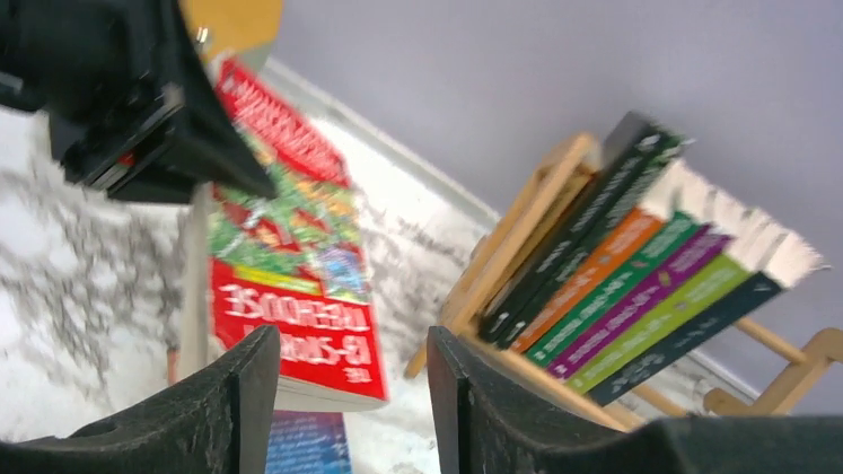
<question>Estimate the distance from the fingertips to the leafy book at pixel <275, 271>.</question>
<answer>12.4 cm.</answer>
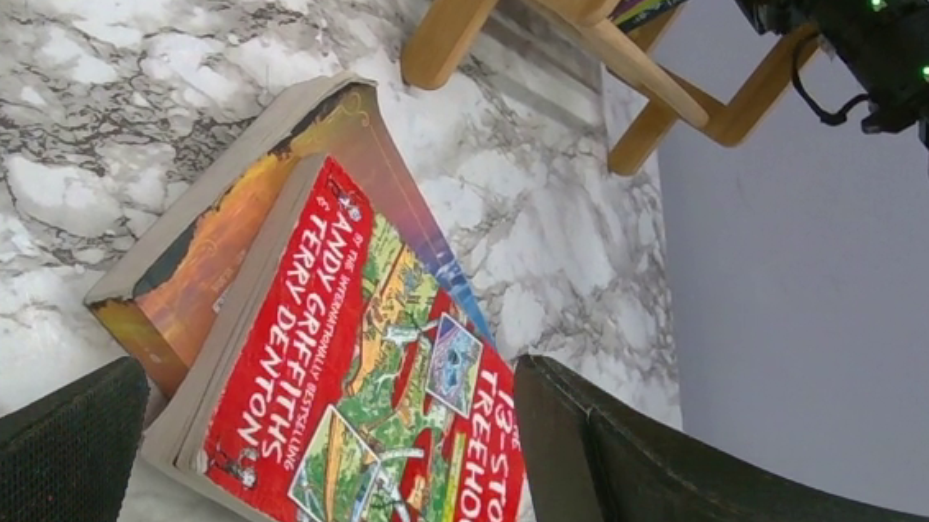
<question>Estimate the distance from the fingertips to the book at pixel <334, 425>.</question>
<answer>11.5 cm.</answer>
